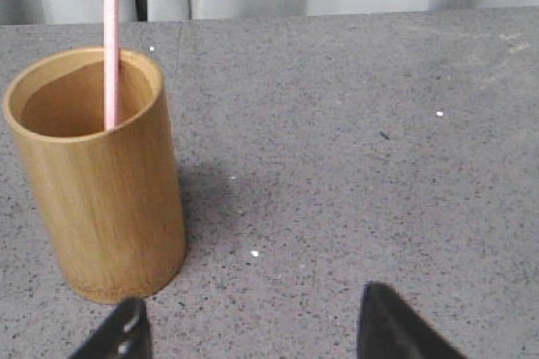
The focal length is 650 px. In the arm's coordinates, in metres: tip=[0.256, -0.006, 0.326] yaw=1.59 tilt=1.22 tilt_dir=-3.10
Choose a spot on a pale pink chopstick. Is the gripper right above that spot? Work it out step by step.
Pale pink chopstick: at (112, 0)
Where the gripper would land: below the picture
Gap right in the picture ≈ -0.082 m
Gap up in the picture ≈ 0.255 m
Picture right, in the arm's axes = (cos(yaw), sin(yaw)) = (cos(1.59), sin(1.59)) = (-0.019, 1.000)
Picture up, in the arm's axes = (-sin(yaw), cos(yaw)) = (-1.000, -0.019)
Move = gap right × picture right + gap up × picture up = -0.082 × (-0.019, 1.000) + 0.255 × (-1.000, -0.019) = (-0.253, -0.087) m
Target = tip + move = (0.256, -0.006) + (-0.253, -0.087) = (0.003, -0.093) m
Length of the move = √((-0.253)² + (-0.087)²) = 0.268 m
Lined up (within 0.02 m)? 0.268 ≥ 0.02, so no
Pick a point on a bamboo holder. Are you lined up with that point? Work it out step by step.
Bamboo holder: at (105, 191)
Where the gripper would land: below the picture
Gap right in the picture ≈ -0.084 m
Gap up in the picture ≈ 0.166 m
Picture right, in the arm's axes = (cos(yaw), sin(yaw)) = (cos(1.59), sin(1.59)) = (-0.019, 1.000)
Picture up, in the arm's axes = (-sin(yaw), cos(yaw)) = (-1.000, -0.019)
Move = gap right × picture right + gap up × picture up = -0.084 × (-0.019, 1.000) + 0.166 × (-1.000, -0.019) = (-0.164, -0.087) m
Target = tip + move = (0.256, -0.006) + (-0.164, -0.087) = (0.092, -0.093) m
Length of the move = √((-0.164)² + (-0.087)²) = 0.186 m
Lined up (within 0.02 m)? 0.186 ≥ 0.02, so no
